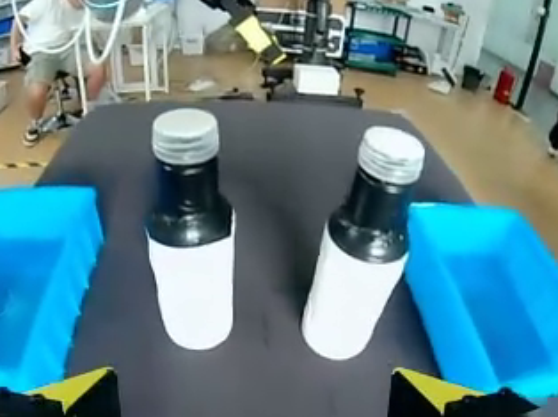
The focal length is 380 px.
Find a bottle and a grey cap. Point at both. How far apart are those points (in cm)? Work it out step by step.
Bottle: pixel (365, 251), depth ≈ 24.2 cm
Grey cap: pixel (187, 132), depth ≈ 19.9 cm
Offset in the image plane ≈ 12.7 cm
Depth offset = 24.2 - 19.9 = 4.3 cm
Distance = √(offset in the image plane² + depth offset²) = √(12.7² + 4.3²) = 13.4 cm
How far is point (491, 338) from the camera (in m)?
0.343
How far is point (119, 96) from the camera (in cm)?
261.2
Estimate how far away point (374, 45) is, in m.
3.555
